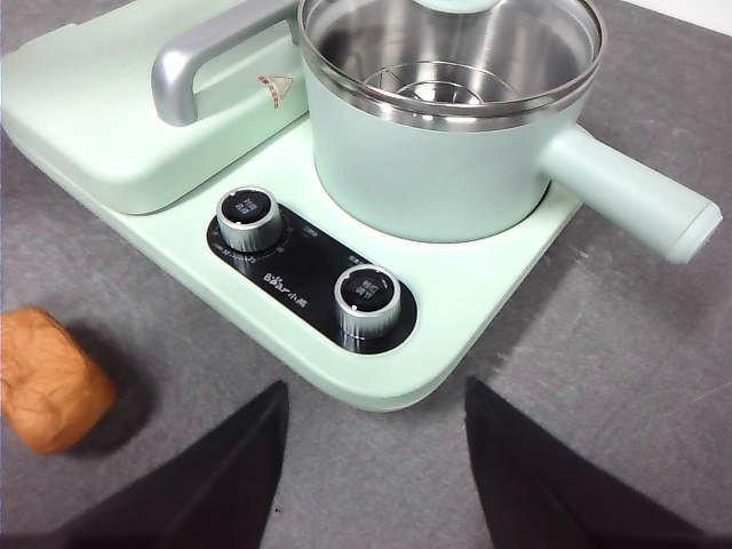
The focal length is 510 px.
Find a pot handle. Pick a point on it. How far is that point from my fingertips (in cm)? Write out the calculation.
Where the fingertips would meet: pixel (379, 396), depth ≈ 12.3 cm
Pot handle: pixel (675, 220), depth ≈ 22.7 cm
Ahead = object depth − fingertip depth = 22.7 − 12.3 = 10.4 cm
Right of the fingertips ≈ 13.0 cm
Down from the fingertips ≈ -5.3 cm
Distance = √(ahead² + right² + down²) = √(10.4² + 13.0² + (-5.3)²) = 17.5 cm
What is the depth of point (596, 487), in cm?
7.6
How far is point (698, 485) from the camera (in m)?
0.272
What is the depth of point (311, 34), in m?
0.271
